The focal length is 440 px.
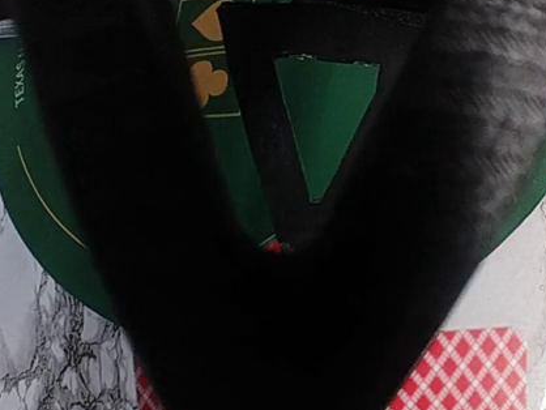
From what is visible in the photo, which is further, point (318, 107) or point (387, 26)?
point (318, 107)

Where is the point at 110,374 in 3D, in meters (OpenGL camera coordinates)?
(-0.111, -0.110, -0.267)

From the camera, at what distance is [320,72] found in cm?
24.0

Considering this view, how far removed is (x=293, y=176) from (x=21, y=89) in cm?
31.2

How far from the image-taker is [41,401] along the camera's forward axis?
0.287 m

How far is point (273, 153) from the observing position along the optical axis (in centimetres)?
12.1

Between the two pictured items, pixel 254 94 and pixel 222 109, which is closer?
pixel 254 94

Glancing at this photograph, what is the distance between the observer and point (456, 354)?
0.057 meters

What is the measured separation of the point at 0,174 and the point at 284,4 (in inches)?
12.11

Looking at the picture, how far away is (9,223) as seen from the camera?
1.026 ft

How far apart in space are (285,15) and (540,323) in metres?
0.187

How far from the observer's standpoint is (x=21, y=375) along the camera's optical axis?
0.296 meters

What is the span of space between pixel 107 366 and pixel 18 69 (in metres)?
0.256

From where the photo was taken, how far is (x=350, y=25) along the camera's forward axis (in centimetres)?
11.6

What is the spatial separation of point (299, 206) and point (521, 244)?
14.2cm

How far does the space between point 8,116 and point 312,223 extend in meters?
0.324

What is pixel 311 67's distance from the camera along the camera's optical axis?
0.793ft

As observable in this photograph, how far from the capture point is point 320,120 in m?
0.236

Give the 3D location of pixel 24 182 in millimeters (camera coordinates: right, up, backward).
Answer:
(-195, 21, -309)

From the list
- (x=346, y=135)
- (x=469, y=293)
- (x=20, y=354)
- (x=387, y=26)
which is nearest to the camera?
(x=387, y=26)

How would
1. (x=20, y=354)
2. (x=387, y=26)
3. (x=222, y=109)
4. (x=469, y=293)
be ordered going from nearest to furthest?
(x=387, y=26), (x=469, y=293), (x=222, y=109), (x=20, y=354)

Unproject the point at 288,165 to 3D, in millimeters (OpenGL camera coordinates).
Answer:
(4, 11, -121)

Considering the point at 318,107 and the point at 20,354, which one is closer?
the point at 318,107
